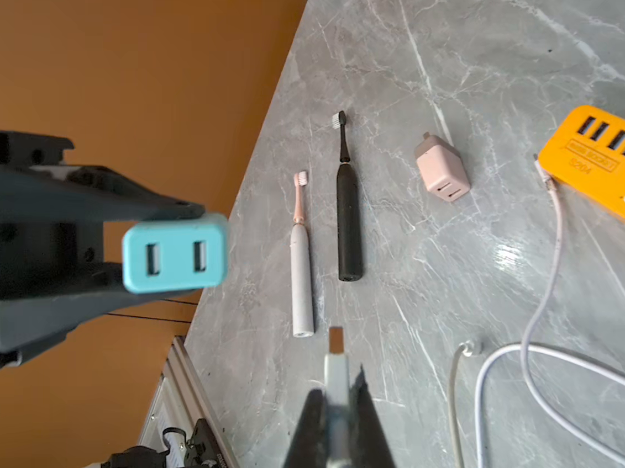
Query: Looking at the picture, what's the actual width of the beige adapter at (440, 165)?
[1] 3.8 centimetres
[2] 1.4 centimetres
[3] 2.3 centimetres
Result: [1] 3.8 centimetres
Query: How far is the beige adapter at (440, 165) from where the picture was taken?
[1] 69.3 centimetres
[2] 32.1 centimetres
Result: [2] 32.1 centimetres
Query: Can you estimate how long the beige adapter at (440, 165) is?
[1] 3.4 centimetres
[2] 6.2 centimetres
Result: [2] 6.2 centimetres
